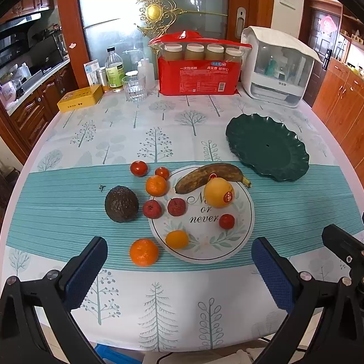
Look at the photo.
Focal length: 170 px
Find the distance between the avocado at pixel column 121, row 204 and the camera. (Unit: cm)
26.1
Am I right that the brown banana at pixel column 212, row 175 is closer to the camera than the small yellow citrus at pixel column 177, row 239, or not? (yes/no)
no
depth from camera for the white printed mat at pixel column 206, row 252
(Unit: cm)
27.2
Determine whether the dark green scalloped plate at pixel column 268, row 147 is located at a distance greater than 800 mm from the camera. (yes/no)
no
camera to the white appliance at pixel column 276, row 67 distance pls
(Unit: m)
0.458
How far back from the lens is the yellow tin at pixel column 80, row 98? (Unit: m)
0.521
